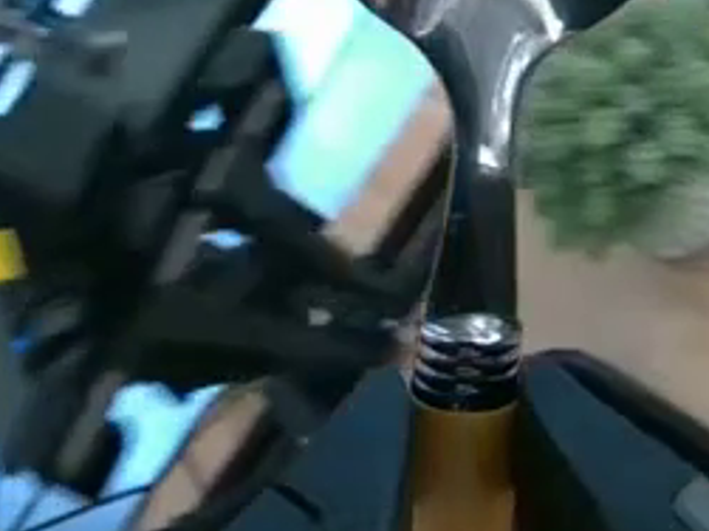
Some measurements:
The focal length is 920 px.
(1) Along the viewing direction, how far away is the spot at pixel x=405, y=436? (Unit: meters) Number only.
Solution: 0.086
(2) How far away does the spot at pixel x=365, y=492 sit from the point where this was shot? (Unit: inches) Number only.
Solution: 2.9
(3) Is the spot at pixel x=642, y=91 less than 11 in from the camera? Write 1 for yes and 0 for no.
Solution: 0
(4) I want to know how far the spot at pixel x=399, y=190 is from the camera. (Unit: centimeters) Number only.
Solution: 80.5
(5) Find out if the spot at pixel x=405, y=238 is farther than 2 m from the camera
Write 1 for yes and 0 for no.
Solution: 0
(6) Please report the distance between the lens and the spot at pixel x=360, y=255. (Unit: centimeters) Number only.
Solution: 78.7
